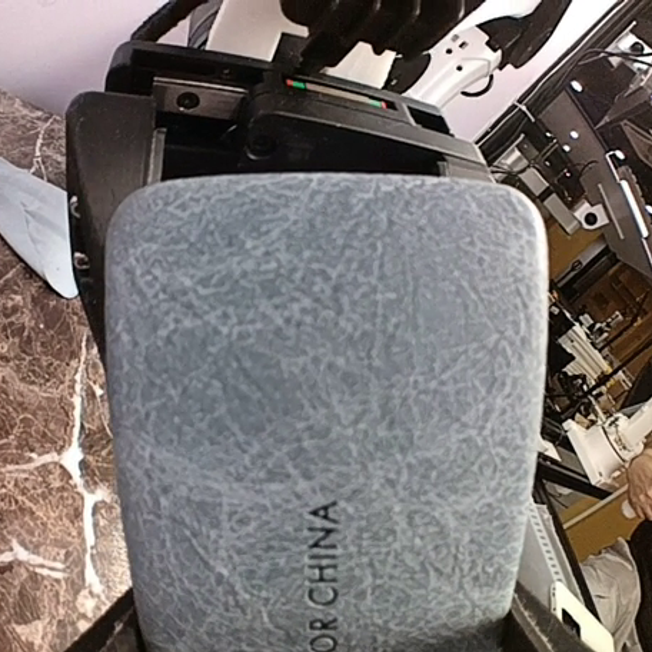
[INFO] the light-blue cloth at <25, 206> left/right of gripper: Left
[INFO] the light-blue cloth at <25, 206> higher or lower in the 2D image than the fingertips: Higher
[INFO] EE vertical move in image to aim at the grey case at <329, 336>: Up
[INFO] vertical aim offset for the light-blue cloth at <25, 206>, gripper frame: 2.0 inches up
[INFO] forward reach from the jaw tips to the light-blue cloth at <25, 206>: 11.8 inches
